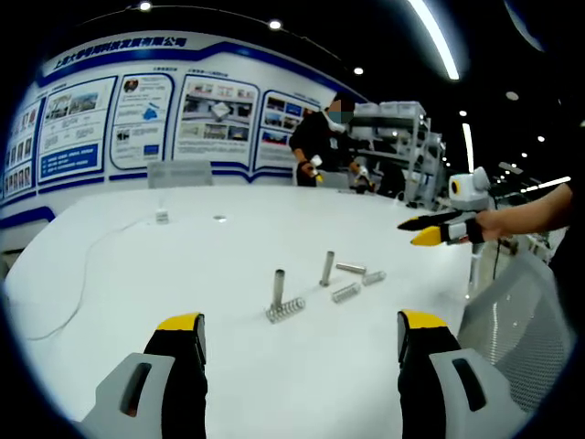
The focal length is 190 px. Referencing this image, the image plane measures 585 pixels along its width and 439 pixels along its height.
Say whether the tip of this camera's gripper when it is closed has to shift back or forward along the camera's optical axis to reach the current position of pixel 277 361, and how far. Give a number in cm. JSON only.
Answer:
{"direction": "forward", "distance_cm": 4.3}

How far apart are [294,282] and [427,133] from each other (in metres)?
3.045

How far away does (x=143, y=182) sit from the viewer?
1555 millimetres

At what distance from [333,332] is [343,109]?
1598mm

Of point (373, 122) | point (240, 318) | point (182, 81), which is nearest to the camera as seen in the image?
point (240, 318)

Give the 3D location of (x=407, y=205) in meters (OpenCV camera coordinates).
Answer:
(0.854, -0.149, 1.342)

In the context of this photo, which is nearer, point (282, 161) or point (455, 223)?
point (455, 223)

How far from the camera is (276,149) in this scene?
7.951ft

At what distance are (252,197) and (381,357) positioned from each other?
0.791 m

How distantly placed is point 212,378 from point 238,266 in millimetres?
207

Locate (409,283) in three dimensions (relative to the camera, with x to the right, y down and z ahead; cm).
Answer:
(21.5, 11.6, 32.0)

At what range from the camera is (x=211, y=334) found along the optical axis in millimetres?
174

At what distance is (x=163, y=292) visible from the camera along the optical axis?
0.695ft

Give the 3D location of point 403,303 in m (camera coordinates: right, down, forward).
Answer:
(0.172, 0.129, 0.265)

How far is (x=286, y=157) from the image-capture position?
2.561 meters

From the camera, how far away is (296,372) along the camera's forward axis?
14.8cm

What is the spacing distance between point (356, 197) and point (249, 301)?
1244 millimetres

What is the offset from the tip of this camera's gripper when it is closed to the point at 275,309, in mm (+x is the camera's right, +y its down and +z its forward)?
(-32, 48, 110)

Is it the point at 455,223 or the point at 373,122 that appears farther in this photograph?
the point at 373,122

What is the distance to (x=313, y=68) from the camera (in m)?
2.220

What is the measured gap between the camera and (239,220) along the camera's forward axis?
53.5cm

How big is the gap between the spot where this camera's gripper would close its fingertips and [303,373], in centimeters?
9.2

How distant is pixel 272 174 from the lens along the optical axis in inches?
99.77

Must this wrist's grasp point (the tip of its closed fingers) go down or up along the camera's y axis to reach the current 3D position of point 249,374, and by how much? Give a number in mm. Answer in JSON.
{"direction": "down", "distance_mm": 83}

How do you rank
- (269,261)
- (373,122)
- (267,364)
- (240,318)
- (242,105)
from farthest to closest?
(373,122) > (242,105) > (269,261) > (240,318) > (267,364)

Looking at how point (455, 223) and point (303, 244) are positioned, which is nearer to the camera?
point (455, 223)

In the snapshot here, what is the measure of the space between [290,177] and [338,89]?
1782 mm
